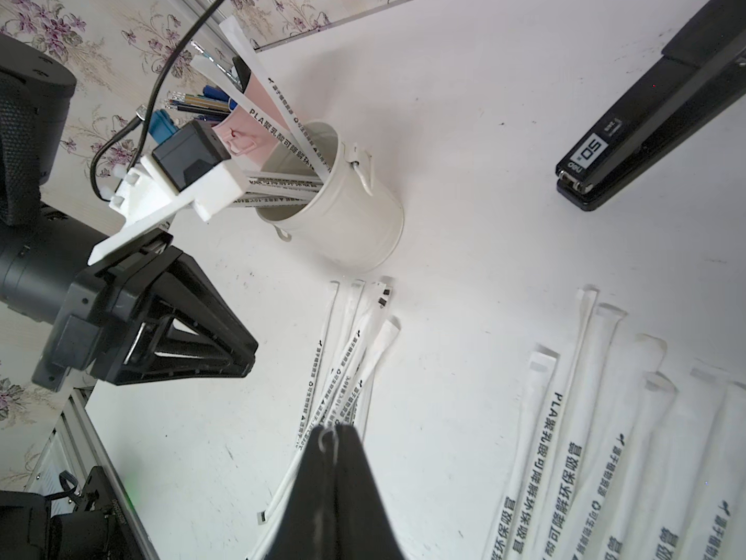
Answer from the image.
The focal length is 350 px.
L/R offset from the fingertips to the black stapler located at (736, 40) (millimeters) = right: 227
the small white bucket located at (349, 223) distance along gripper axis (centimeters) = 21.0
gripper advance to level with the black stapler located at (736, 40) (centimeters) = 16.2
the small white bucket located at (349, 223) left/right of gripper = right
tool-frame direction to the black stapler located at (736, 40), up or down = up
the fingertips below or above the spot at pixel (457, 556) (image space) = above
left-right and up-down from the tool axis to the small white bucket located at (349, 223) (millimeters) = right: 16, down: 30
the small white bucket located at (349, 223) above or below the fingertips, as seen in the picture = above
